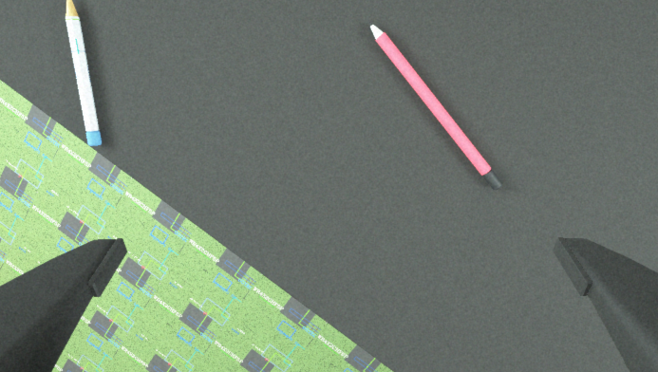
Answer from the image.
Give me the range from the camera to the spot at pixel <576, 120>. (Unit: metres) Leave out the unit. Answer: 0.266
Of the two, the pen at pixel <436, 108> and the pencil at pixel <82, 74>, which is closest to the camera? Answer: pen
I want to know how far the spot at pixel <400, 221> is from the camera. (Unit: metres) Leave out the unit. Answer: 0.303
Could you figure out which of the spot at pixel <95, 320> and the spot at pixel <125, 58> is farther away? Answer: spot at pixel <95, 320>
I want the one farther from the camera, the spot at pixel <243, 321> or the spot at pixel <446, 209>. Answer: spot at pixel <243, 321>
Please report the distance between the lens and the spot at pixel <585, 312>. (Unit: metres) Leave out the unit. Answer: 0.291
